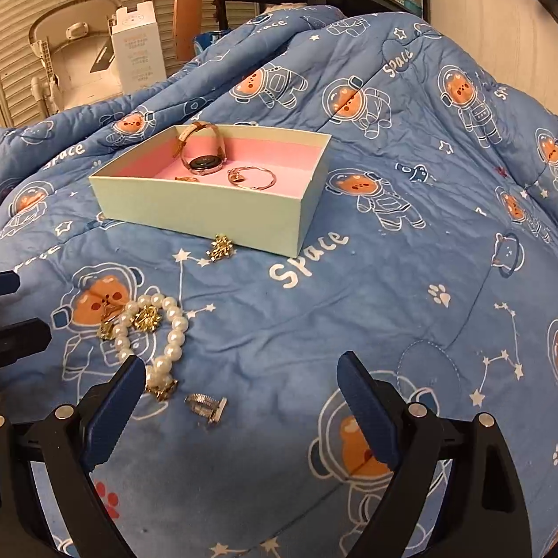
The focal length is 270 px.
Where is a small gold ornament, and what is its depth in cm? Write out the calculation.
Location: (148, 317)
Edges: (137, 330), (157, 309)
Size in the image = sqrt((157 - 137)^2 + (330 - 309)^2) = 29 px
Actual size ≈ 1.8 cm
Depth = focal length * actual size / size in the image = 270 * 1.8 / 29 = 16.8 cm
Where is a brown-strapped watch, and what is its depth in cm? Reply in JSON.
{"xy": [204, 164], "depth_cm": 29.2}
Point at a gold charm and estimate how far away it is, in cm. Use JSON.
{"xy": [221, 249], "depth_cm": 19.7}
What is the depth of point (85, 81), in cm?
90.7
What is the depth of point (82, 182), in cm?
29.6
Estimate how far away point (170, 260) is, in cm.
19.8
